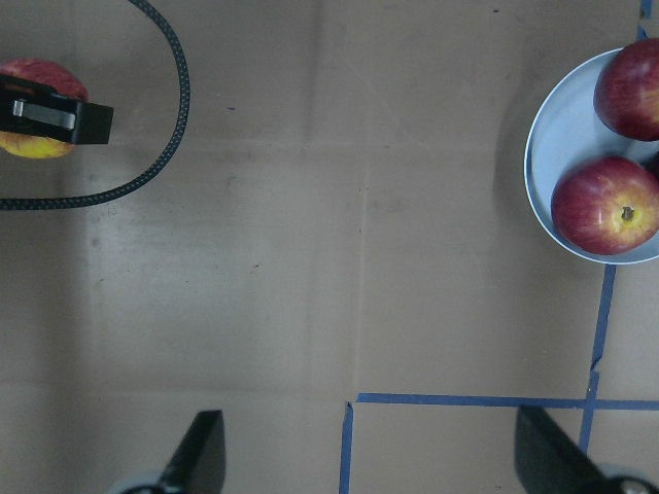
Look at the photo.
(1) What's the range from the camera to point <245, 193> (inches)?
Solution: 17.1 inches.
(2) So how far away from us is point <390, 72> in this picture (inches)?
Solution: 16.3 inches.
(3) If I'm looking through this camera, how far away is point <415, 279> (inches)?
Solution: 17.7 inches.
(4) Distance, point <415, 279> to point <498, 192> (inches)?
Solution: 4.3 inches.
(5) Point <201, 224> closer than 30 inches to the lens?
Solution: Yes.
